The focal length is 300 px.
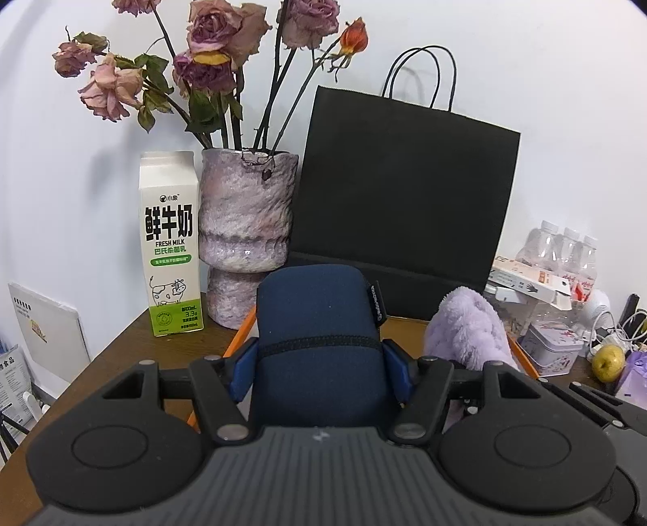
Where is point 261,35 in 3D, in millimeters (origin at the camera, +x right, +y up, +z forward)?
(-59, 225, 220)

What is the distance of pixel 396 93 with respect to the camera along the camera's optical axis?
38.1 centimetres

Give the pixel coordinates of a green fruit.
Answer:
[606,362]

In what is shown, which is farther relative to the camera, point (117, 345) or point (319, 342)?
point (117, 345)

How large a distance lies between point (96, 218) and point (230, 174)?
398mm

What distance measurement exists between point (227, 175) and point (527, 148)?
459mm

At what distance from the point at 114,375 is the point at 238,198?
0.253 meters

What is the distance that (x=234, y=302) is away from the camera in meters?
0.389

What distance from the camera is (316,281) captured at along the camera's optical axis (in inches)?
6.44

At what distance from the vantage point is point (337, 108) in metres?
0.304

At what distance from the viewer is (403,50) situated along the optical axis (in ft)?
1.155

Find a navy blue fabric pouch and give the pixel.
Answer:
(317, 319)

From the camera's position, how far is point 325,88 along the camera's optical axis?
0.978ft

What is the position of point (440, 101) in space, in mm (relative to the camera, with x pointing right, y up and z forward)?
(178, 253, 378)

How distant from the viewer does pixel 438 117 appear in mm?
294

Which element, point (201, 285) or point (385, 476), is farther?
point (201, 285)

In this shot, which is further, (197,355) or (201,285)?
(201,285)

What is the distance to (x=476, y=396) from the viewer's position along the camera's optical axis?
0.291ft

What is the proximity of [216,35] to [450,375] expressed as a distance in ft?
0.952

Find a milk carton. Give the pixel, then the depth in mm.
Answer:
[170, 242], 322 mm
